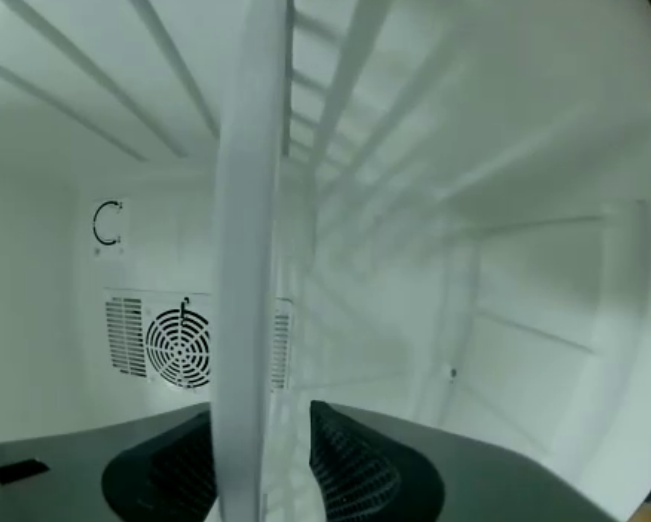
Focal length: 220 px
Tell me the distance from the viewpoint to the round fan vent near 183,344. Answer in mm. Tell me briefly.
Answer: Maybe 175 mm.
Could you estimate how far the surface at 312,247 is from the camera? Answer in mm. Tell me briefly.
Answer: Looks like 208 mm.
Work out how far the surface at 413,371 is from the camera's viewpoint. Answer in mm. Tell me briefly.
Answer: The surface at 413,371 sits about 222 mm away.
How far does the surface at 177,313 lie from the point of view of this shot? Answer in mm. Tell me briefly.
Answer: The surface at 177,313 sits about 175 mm away.
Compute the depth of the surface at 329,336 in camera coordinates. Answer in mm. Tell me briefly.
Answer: Close to 211 mm.
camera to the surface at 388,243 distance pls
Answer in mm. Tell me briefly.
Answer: About 220 mm from the camera.
